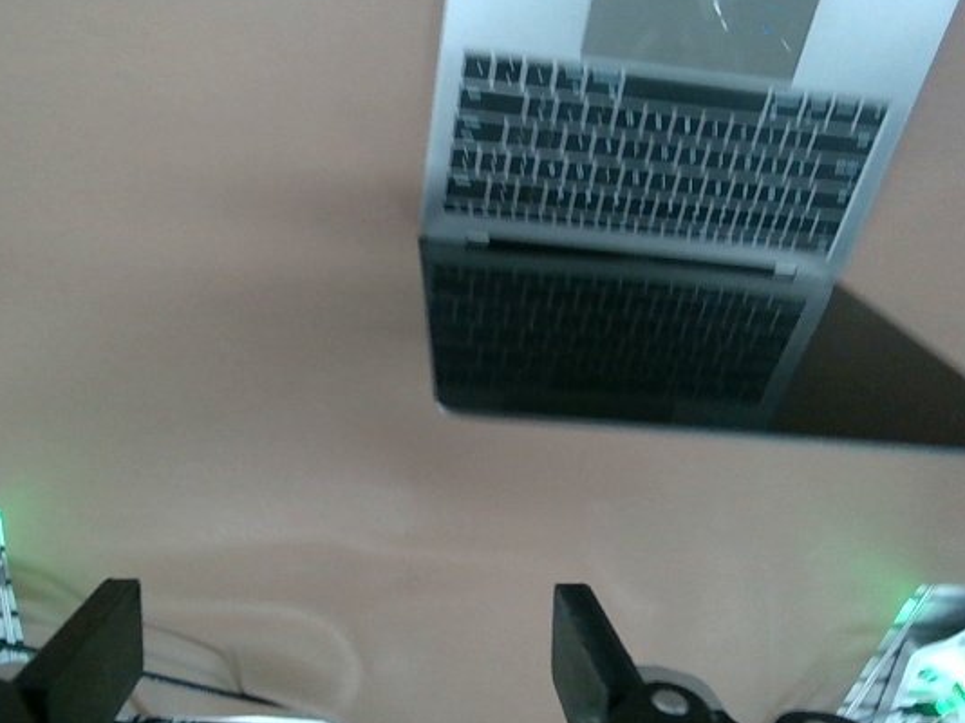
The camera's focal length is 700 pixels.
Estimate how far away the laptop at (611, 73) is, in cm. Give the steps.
Actual size ≈ 30.3 cm
Edge pixels: (439, 55), (912, 105)
Size in pixels = sqrt((912 - 439)^2 + (105 - 55)^2) = 476 px
Distance from the camera = focal length * actual size / size in pixels = 700 * 30.3 / 476 = 44.6 cm
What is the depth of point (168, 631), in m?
0.65
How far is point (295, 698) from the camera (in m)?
0.69
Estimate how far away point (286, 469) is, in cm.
56.5
